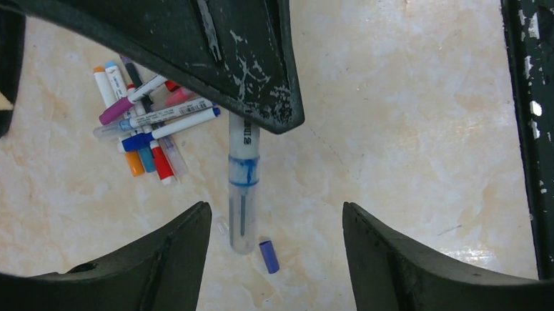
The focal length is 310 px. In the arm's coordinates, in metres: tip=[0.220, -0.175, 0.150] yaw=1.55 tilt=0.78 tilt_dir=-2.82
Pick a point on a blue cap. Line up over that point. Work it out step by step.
Blue cap: at (265, 246)
Where the gripper would land: (275, 211)
Error right in the image ~ -0.054 m
Error up in the image ~ -0.074 m
Image right, in the arm's axes = (cos(yaw), sin(yaw)) = (cos(1.55), sin(1.55)) = (0.021, 1.000)
Image up, in the arm's axes = (-sin(yaw), cos(yaw)) = (-1.000, 0.021)
Move = error right * image right + error up * image up = -0.054 * (0.021, 1.000) + (-0.074) * (-1.000, 0.021) = (0.073, -0.056) m
Target = tip + move = (0.220, -0.175) + (0.073, -0.056) = (0.293, -0.231) m
Distance to move = sqrt(0.073**2 + (-0.056)**2) = 0.092 m
Lined up already (within 0.02 m)? 0.092 >= 0.02, so no
